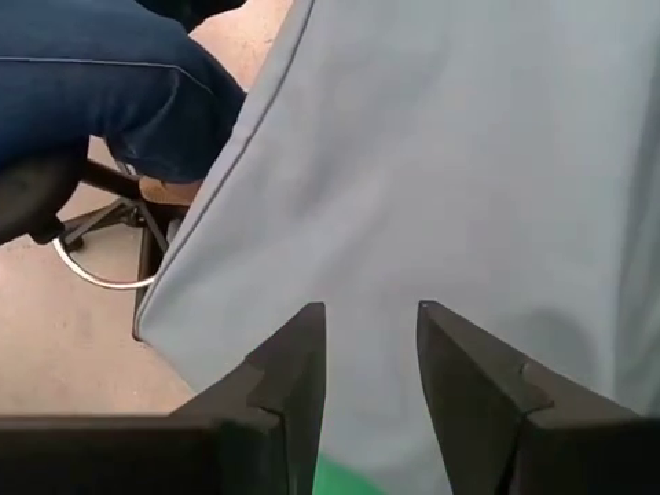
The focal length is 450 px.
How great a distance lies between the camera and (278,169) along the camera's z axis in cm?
19.2

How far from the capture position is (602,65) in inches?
5.84

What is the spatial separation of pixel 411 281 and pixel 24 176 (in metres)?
0.54

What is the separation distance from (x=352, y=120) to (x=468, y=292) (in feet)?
0.28

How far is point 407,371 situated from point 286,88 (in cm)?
12.9

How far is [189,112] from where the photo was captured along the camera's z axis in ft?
1.82

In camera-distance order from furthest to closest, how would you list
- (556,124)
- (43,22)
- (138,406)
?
1. (138,406)
2. (43,22)
3. (556,124)

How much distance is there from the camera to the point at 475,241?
16.3 cm

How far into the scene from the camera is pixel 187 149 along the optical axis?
61.1 cm

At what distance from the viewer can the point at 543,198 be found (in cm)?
15.4

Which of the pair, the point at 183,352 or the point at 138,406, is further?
the point at 138,406

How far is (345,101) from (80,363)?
1.28m

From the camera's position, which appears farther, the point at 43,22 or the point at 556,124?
the point at 43,22

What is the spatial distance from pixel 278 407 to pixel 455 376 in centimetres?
4.1

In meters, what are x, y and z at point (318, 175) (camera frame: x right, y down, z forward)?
(-0.005, -0.031, 0.189)

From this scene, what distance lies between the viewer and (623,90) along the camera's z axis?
144 mm

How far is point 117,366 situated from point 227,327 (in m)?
1.14

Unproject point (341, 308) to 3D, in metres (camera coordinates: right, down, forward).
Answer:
(0.005, 0.025, 0.181)

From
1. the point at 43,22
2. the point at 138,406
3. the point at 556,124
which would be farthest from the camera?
the point at 138,406

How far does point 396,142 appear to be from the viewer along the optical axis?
0.18 meters

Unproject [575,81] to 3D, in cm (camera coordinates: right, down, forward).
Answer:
(8.6, -5.8, 15.4)

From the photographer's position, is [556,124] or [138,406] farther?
[138,406]

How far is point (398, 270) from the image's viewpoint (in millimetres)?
172
